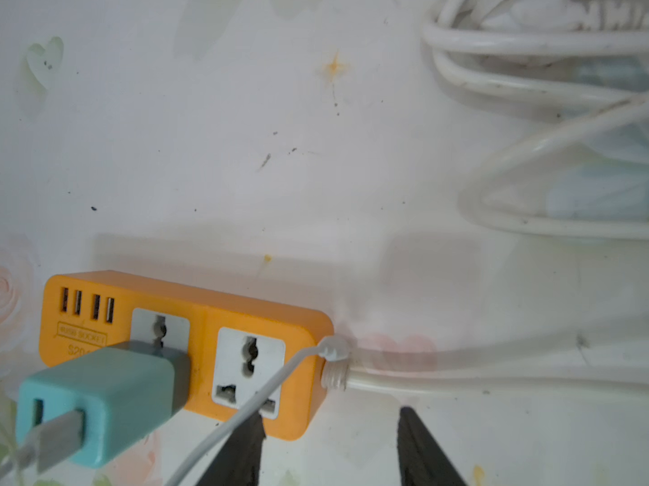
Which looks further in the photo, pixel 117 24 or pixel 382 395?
pixel 117 24

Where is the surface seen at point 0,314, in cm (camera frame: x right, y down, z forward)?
(-23.7, 4.9, 22.4)

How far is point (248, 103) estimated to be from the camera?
17.7 cm

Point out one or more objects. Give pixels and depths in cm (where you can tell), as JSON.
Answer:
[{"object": "thin white cable", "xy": [260, 396]}, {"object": "orange power strip", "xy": [204, 334], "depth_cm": 14.4}, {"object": "teal adapter", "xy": [105, 400], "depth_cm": 10.9}]

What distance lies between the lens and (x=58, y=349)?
16.8cm

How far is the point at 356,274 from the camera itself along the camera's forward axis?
0.158m

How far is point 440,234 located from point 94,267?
8.53 inches

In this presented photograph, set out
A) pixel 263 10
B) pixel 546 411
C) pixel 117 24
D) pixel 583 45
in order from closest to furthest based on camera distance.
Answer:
pixel 583 45 → pixel 546 411 → pixel 263 10 → pixel 117 24

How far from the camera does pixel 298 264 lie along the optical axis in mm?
166

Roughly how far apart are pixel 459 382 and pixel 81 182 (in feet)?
0.844

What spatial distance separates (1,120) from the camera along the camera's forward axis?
0.228 m

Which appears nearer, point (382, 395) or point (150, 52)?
point (382, 395)

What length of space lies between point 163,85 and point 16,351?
0.206 m

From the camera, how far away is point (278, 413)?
0.134 metres

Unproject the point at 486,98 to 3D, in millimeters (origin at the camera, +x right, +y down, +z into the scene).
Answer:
(78, -64, 144)

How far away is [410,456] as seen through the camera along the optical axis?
7.7cm

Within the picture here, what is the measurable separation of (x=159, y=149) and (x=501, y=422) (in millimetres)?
234

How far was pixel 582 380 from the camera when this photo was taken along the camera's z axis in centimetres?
13.1
